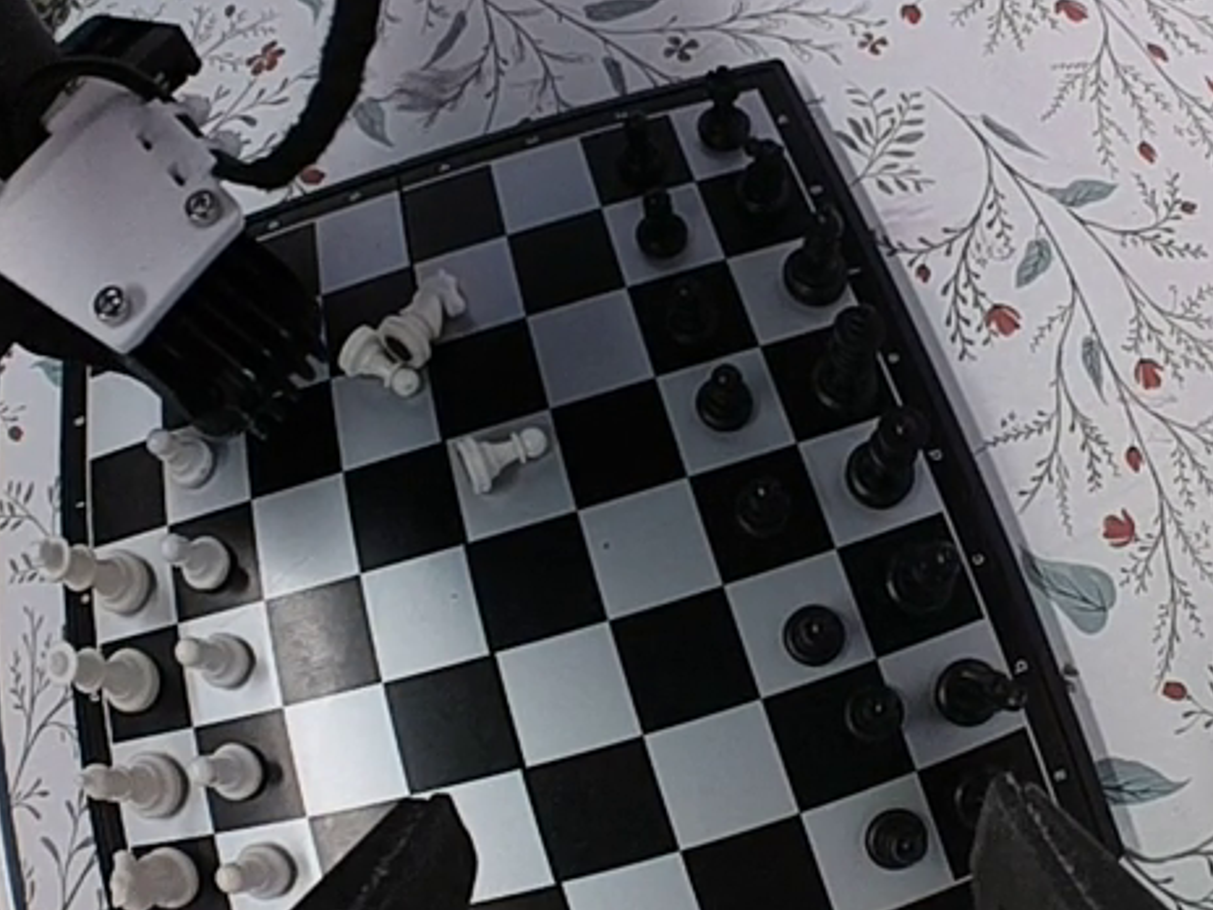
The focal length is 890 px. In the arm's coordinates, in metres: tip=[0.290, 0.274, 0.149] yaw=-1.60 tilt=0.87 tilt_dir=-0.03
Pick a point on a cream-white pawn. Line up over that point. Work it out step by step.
Cream-white pawn: pixel (121, 678)
Where the gripper would land: (720, 802)
Error right in the image ≈ -0.170 m
Error up in the image ≈ 0.023 m
Image right, in the arm's axes = (cos(yaw), sin(yaw)) = (cos(-1.60), sin(-1.60)) = (-0.029, -1.000)
Image up, in the arm's axes = (-sin(yaw), cos(yaw)) = (1.000, -0.029)
Move = error right × image right + error up × image up = -0.170 × (-0.029, -1.000) + 0.023 × (1.000, -0.029) = (0.028, 0.169) m
New position = tip + move = (0.290, 0.274) + (0.028, 0.169) = (0.318, 0.443) m
Distance to move = √(0.028² + 0.169²) = 0.171 m
Lined up to begin with (within 0.02 m)? 0.171 ≥ 0.02, so no
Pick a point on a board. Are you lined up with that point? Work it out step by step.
Board: pixel (552, 652)
Where the gripper would land: (720, 802)
Error right in the image ≈ -0.043 m
Error up in the image ≈ 0.040 m
Image right, in the arm's axes = (cos(yaw), sin(yaw)) = (cos(-1.60), sin(-1.60)) = (-0.029, -1.000)
Image up, in the arm's axes = (-sin(yaw), cos(yaw)) = (1.000, -0.029)
Move = error right × image right + error up × image up = -0.043 × (-0.029, -1.000) + 0.040 × (1.000, -0.029) = (0.041, 0.042) m
New position = tip + move = (0.290, 0.274) + (0.041, 0.042) = (0.331, 0.316) m
Distance to move = √(0.041² + 0.042²) = 0.059 m
Lined up (within 0.02 m)? 0.059 ≥ 0.02, so no
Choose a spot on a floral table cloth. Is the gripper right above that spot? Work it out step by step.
Floral table cloth: pixel (1209, 218)
Where the gripper would land: (720, 802)
Error right in the image ≈ 0.190 m
Error up in the image ≈ 0.184 m
Image right, in the arm's axes = (cos(yaw), sin(yaw)) = (cos(-1.60), sin(-1.60)) = (-0.029, -1.000)
Image up, in the arm's axes = (-sin(yaw), cos(yaw)) = (1.000, -0.029)
Move = error right × image right + error up × image up = 0.190 × (-0.029, -1.000) + 0.184 × (1.000, -0.029) = (0.178, -0.195) m
New position = tip + move = (0.290, 0.274) + (0.178, -0.195) = (0.468, 0.079) m
Distance to move = √(0.178² + (-0.195)²) = 0.264 m
Lined up (within 0.02 m)? 0.264 ≥ 0.02, so no
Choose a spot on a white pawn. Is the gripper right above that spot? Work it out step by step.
White pawn: pixel (152, 783)
Where the gripper would land: (720, 802)
Error right in the image ≈ -0.158 m
Error up in the image ≈ -0.006 m, after correcting for the viewing angle (in raw pixels, the point is above the landing spot)
Image right, in the arm's axes = (cos(yaw), sin(yaw)) = (cos(-1.60), sin(-1.60)) = (-0.029, -1.000)
Image up, in the arm's axes = (-sin(yaw), cos(yaw)) = (1.000, -0.029)
Move = error right × image right + error up × image up = -0.158 × (-0.029, -1.000) + (-0.006) × (1.000, -0.029) = (-0.001, 0.158) m
New position = tip + move = (0.290, 0.274) + (-0.001, 0.158) = (0.289, 0.432) m
Distance to move = √((-0.001)² + 0.158²) = 0.158 m
Lined up (within 0.02 m)? 0.158 ≥ 0.02, so no
